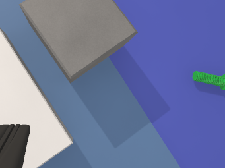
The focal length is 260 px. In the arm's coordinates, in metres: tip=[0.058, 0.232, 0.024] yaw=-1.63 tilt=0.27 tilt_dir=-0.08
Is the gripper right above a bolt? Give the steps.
Bolt: pixel (216, 80)
Where the gripper would land: (24, 122)
Error right in the picture ≈ 0.143 m
Error up in the picture ≈ 0.029 m
Picture right, in the arm's axes = (cos(yaw), sin(yaw)) = (cos(-1.63), sin(-1.63)) = (-0.059, -0.998)
Picture up, in the arm's axes = (-sin(yaw), cos(yaw)) = (0.998, -0.059)
Move = error right × picture right + error up × picture up = 0.143 × (-0.059, -0.998) + 0.029 × (0.998, -0.059) = (0.021, -0.144) m
Goal = tip + move = (0.058, 0.232) + (0.021, -0.144) = (0.079, 0.088) m
Distance to move = √(0.021² + (-0.144)²) = 0.146 m
Lined up (within 0.02 m)? 0.146 ≥ 0.02, so no
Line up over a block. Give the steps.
Block: pixel (78, 22)
Where the gripper would land: (24, 122)
Error right in the picture ≈ 0.035 m
Error up in the picture ≈ 0.063 m
Picture right, in the arm's axes = (cos(yaw), sin(yaw)) = (cos(-1.63), sin(-1.63)) = (-0.059, -0.998)
Picture up, in the arm's axes = (-sin(yaw), cos(yaw)) = (0.998, -0.059)
Move = error right × picture right + error up × picture up = 0.035 × (-0.059, -0.998) + 0.063 × (0.998, -0.059) = (0.061, -0.039) m
Goal = tip + move = (0.058, 0.232) + (0.061, -0.039) = (0.119, 0.193) m
Distance to move = √(0.061² + (-0.039)²) = 0.072 m
Already lined up (within 0.02 m)? 0.072 ≥ 0.02, so no
